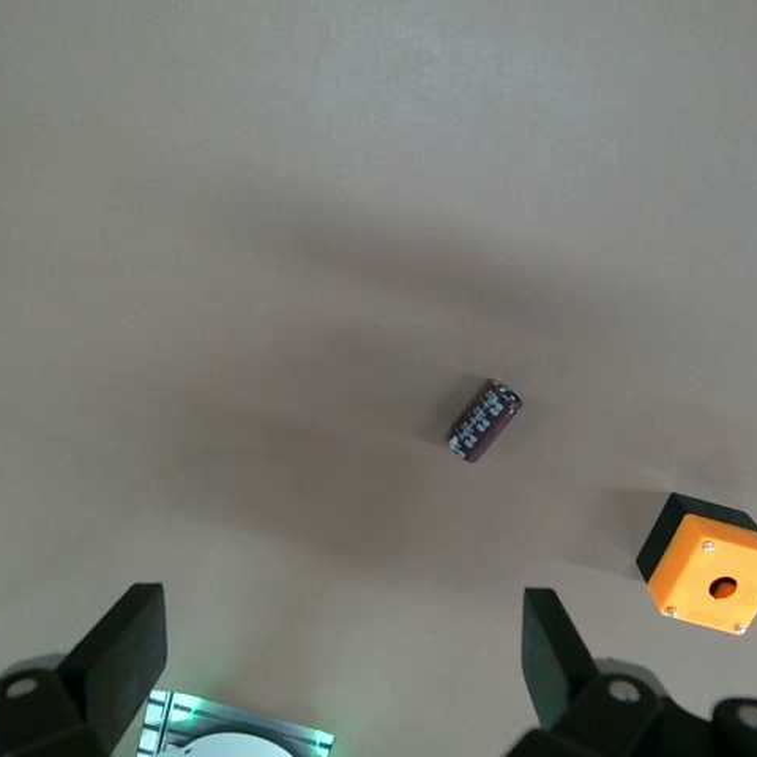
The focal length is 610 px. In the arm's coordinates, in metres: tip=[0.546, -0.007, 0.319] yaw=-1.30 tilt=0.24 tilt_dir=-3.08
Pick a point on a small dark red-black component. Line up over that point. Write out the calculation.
Small dark red-black component: at (497, 402)
Going straight down, the gripper lands at: (392, 316)
Gap right in the picture: about 0.080 m
Gap up in the picture: about -0.061 m
Picture right, in the arm's axes = (cos(yaw), sin(yaw)) = (cos(-1.30), sin(-1.30)) = (0.267, -0.964)
Picture up, in the arm's axes = (-sin(yaw), cos(yaw)) = (0.964, 0.267)
Move = gap right * picture right + gap up * picture up = 0.080 * (0.267, -0.964) + (-0.061) * (0.964, 0.267) = (-0.037, -0.093) m
New position = tip + move = (0.546, -0.007) + (-0.037, -0.093) = (0.509, -0.100) m
Distance to move = sqrt((-0.037)^2 + (-0.093)^2) = 0.100 m
Already lined up (within 0.02 m)? 0.100 >= 0.02, so no
